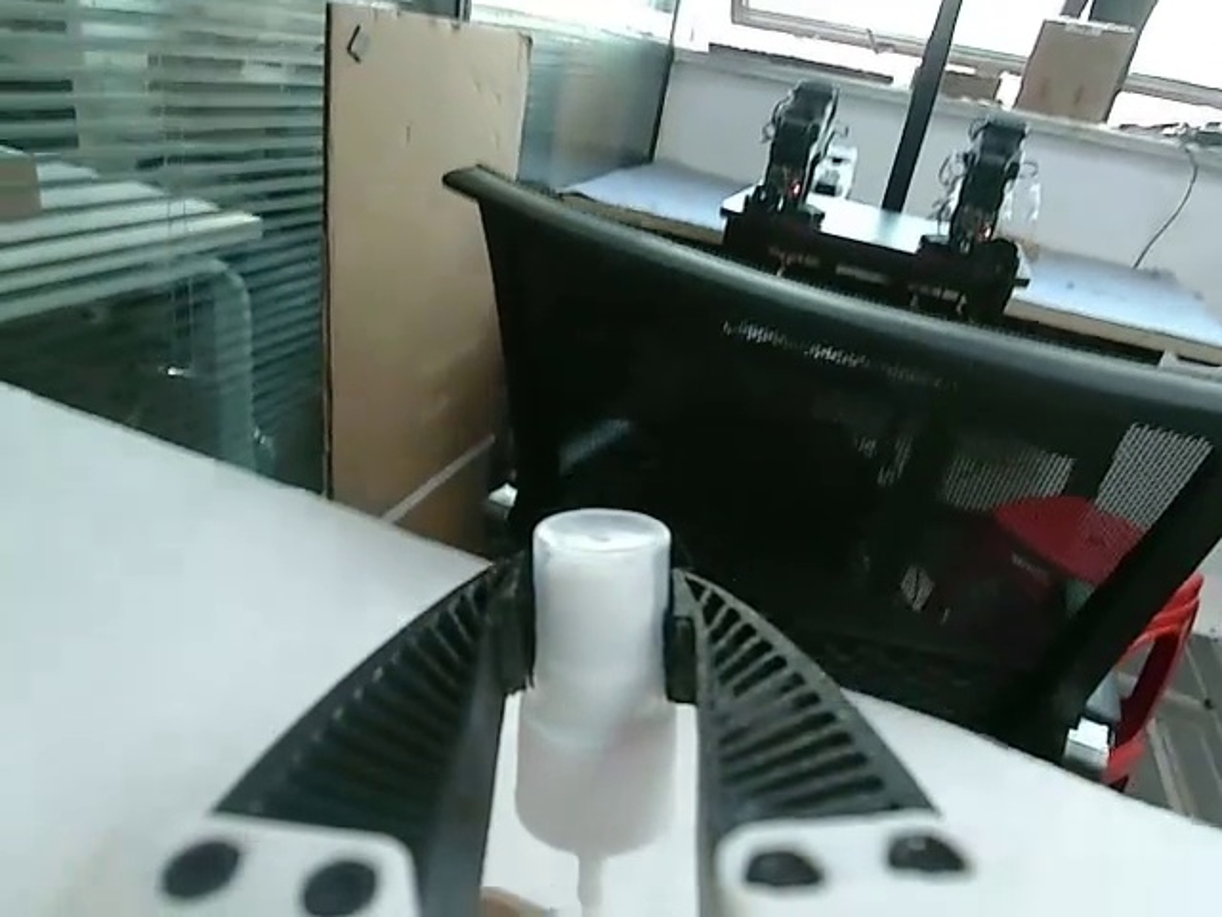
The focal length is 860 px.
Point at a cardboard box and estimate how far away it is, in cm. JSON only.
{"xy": [1079, 58], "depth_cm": 175.5}
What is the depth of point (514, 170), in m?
1.479
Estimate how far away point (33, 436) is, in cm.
56.6
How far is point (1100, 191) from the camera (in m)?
1.801
